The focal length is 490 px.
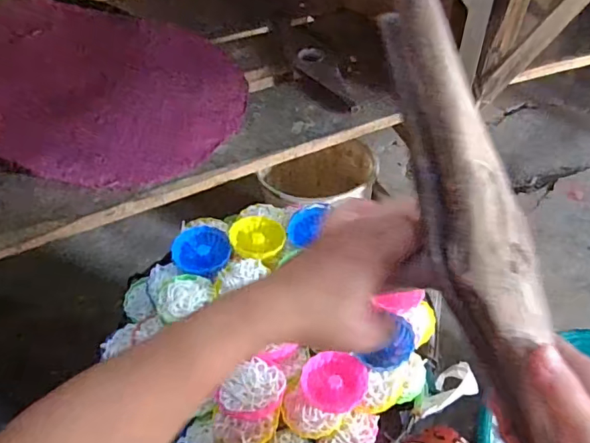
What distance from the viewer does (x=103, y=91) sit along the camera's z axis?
71.4cm

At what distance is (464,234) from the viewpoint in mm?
255

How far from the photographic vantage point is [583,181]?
1.219 m

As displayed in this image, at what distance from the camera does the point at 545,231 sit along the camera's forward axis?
111.5 cm

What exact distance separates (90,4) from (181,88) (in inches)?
10.42

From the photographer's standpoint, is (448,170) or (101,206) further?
(101,206)

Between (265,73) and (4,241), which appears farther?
(265,73)

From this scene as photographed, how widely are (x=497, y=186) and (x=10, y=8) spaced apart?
0.813 metres

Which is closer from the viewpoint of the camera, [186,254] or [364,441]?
[364,441]

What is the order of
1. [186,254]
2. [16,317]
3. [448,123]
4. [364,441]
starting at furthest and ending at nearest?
1. [16,317]
2. [186,254]
3. [364,441]
4. [448,123]

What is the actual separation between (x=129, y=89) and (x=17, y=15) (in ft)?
0.762

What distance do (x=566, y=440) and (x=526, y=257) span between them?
0.106 meters

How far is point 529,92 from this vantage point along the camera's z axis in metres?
1.502

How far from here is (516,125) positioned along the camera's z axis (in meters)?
1.423

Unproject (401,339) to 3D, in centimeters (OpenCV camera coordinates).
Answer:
(10.9, 11.9, 47.4)

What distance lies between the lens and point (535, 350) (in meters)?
0.250

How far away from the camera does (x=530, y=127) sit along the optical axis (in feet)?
4.626

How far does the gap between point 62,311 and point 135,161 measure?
2.196 ft

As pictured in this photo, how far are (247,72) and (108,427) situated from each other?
59.0 centimetres

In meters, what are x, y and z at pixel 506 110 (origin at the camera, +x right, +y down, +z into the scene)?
(0.671, -0.349, 1.470)

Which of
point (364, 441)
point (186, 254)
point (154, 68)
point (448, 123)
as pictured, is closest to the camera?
point (448, 123)

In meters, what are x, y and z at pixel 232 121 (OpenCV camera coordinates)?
(-0.080, -0.136, 0.698)

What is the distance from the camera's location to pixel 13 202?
610 millimetres
